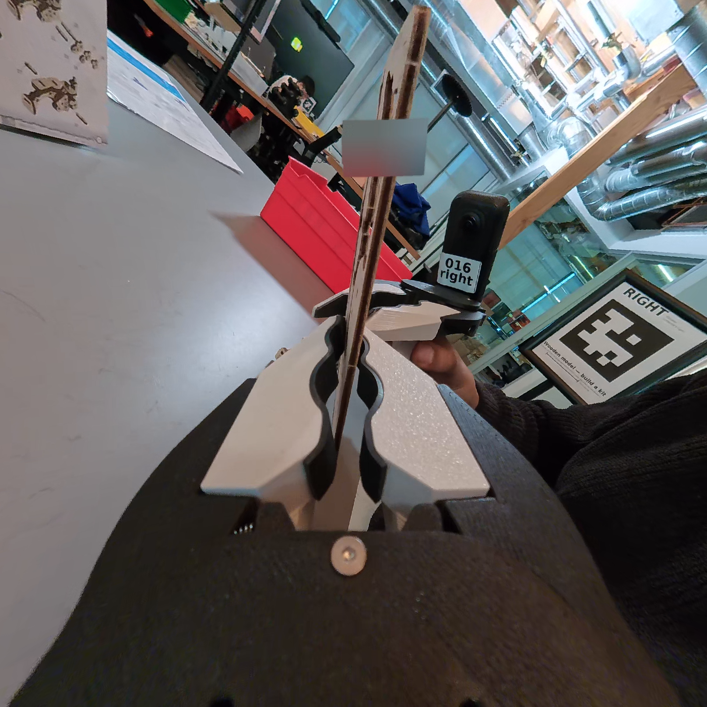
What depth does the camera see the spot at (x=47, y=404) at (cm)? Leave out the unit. 13.6
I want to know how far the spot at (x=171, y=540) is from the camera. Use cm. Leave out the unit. 5.6
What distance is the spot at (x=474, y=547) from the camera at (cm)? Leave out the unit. 5.1
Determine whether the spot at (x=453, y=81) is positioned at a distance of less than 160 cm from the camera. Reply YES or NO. NO
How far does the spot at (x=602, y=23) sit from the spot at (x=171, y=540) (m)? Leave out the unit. 3.470
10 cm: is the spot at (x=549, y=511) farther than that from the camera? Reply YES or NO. NO
